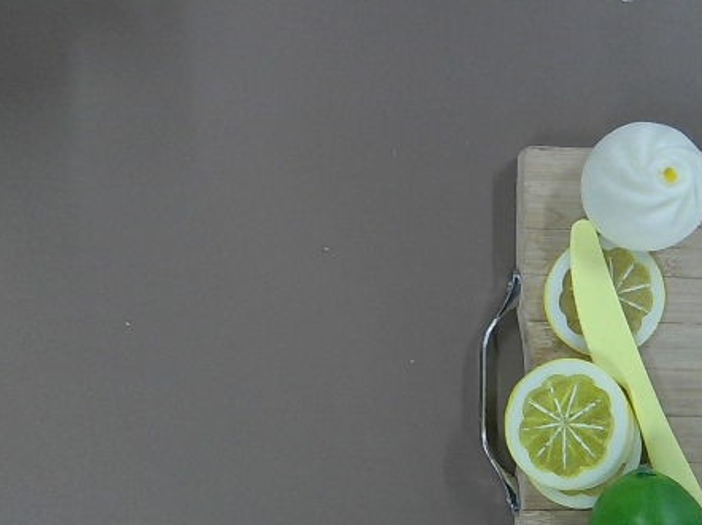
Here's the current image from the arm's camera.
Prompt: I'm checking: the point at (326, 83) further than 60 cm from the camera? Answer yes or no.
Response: no

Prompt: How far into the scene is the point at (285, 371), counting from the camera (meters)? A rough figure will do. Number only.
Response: 0.36

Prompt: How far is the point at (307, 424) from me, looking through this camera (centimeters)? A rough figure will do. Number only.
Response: 36

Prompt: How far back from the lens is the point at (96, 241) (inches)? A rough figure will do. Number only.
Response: 14

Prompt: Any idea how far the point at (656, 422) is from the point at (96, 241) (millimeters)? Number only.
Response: 282

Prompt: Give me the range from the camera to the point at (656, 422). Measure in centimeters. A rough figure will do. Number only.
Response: 34

